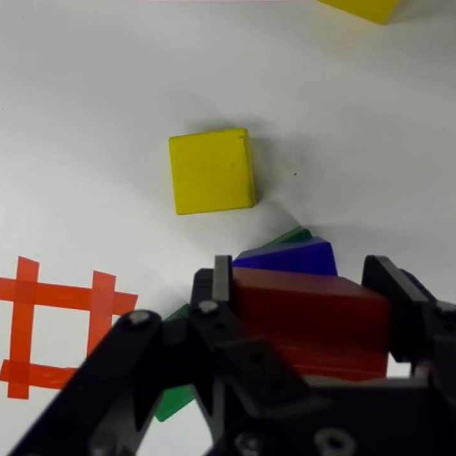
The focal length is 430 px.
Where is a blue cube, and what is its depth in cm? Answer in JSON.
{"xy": [305, 257], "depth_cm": 21.3}
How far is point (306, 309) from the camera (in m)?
0.143
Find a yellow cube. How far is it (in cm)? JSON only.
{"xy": [209, 156], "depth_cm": 26.6}
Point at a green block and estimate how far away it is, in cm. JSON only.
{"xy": [178, 399], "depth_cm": 27.6}
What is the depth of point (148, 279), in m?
0.327
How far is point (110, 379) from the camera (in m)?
0.094
